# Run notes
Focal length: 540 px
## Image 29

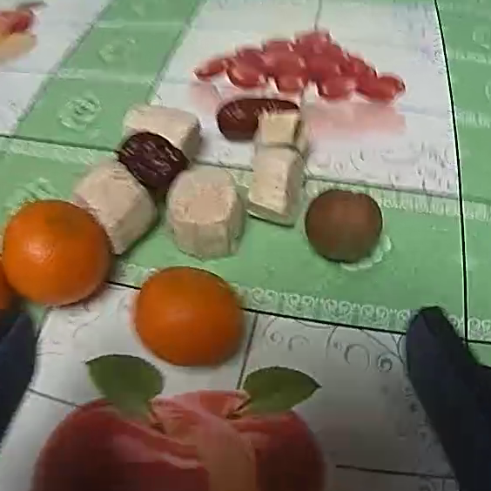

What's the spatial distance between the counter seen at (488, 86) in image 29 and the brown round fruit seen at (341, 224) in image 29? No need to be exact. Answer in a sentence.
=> The distance of the counter seen at (488, 86) in image 29 from the brown round fruit seen at (341, 224) in image 29 is about 5 inches.
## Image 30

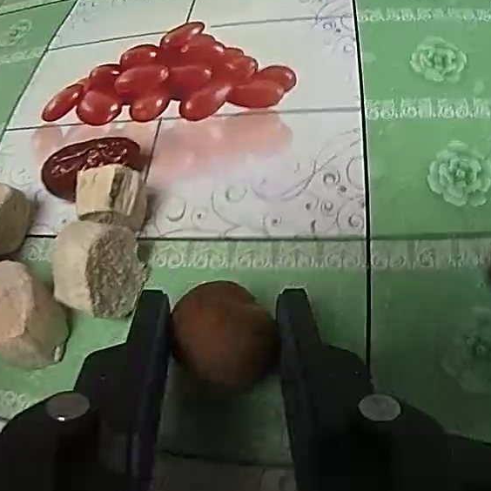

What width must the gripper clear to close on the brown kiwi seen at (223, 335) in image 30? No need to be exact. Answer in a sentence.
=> In reality, the brown kiwi seen at (223, 335) in image 30 is 1 inch wide.
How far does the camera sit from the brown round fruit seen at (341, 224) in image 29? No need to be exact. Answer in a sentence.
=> From where the picture was taken, the brown round fruit seen at (341, 224) in image 29 is about 6 inches away.
